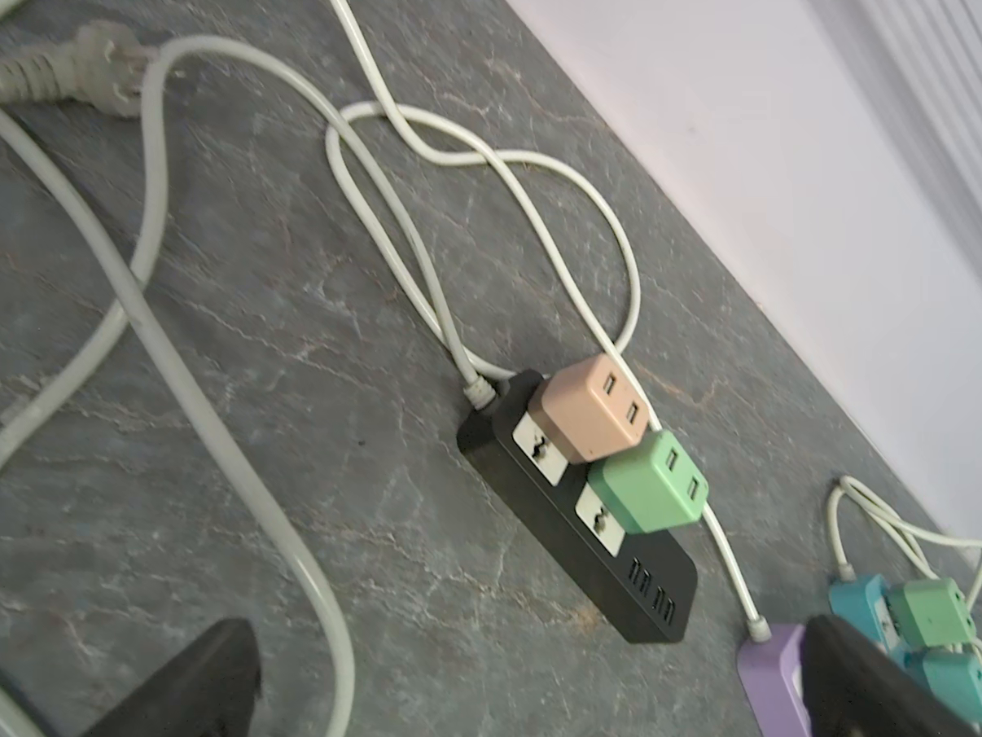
How far forward of the tool tip is the black power strip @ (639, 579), along the tool axis (m)? Roughly is fine. Answer: ~0.15 m.
I need to center on the black power strip. Shift left or right? Answer: Right.
